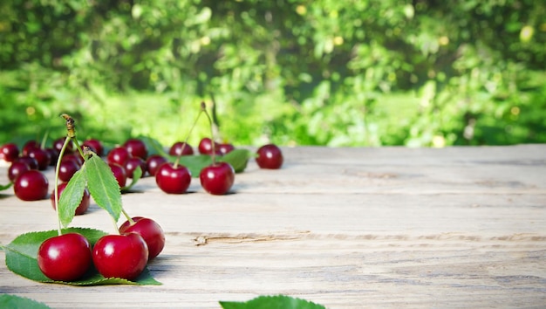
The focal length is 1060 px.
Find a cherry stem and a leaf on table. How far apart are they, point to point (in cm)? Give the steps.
Cherry stem: at (57, 181), depth ≈ 46.6 cm
Leaf on table: at (31, 270), depth ≈ 45.1 cm
Gap across the image ≈ 3.8 cm
Depth gap = 46.6 − 45.1 = 1.5 cm
Total distance = √(gap across the image² + depth gap²) = √(3.8² + 1.5²) = 4.1 cm
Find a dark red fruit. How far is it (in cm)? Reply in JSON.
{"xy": [64, 257], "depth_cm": 43.7}
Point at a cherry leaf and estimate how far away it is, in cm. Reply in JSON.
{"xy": [103, 186], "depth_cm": 44.1}
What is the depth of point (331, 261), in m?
0.469
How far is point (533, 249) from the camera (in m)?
0.495
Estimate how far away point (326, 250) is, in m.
0.488
